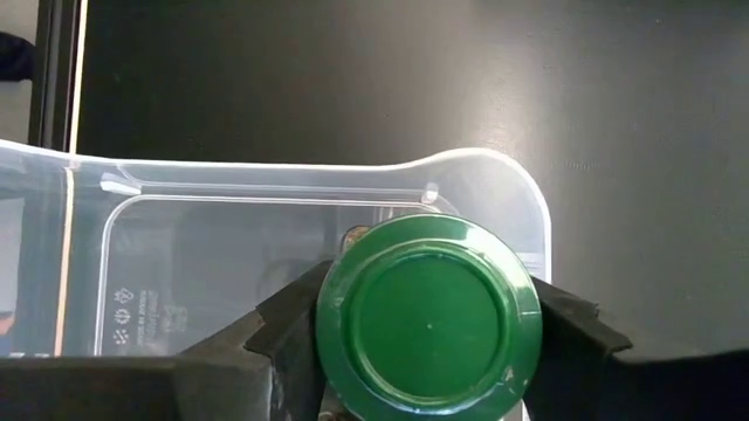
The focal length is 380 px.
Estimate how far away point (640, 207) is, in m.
0.180
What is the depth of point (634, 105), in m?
0.184
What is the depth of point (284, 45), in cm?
18.9
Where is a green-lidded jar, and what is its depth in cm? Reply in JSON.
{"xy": [427, 315], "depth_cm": 7.4}
